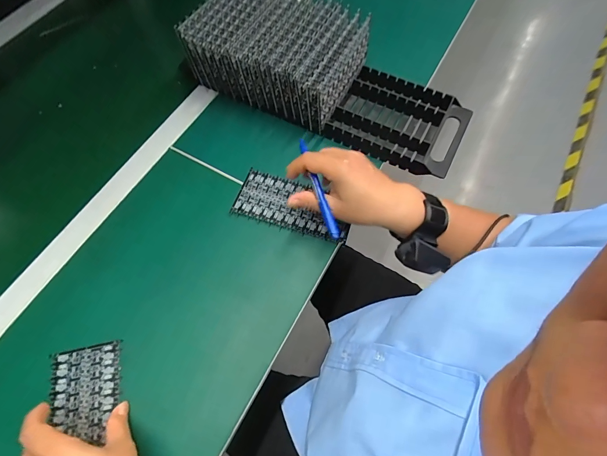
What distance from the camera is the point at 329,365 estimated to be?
1.365ft

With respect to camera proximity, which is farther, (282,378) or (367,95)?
(282,378)

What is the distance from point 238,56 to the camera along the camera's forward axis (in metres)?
0.448

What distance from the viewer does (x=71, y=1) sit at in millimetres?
741

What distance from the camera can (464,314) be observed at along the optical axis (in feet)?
0.893

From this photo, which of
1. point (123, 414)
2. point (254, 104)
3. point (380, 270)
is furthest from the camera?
point (380, 270)

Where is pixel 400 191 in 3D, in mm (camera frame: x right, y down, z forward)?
(113, -43, 382)

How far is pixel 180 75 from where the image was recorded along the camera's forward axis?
0.561 metres

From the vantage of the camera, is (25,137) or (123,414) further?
(25,137)

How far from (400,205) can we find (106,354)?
0.385 metres

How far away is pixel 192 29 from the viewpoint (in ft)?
1.554

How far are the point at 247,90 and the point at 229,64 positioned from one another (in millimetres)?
43

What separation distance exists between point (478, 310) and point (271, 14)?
0.484 meters

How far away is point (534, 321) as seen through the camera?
23.3cm

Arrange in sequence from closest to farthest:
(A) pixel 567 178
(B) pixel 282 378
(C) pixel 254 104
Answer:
(C) pixel 254 104, (B) pixel 282 378, (A) pixel 567 178

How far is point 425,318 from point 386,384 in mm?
68

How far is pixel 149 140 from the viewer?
1.754ft

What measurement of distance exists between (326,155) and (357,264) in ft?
1.289

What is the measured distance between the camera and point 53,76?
595mm

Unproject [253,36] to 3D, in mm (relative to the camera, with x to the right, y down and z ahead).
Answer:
(-71, -272, 465)

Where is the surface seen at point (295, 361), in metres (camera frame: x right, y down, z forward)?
(-0.025, 0.433, 1.064)

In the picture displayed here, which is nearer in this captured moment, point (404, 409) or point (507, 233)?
point (404, 409)

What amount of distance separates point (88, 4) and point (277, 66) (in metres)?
0.643
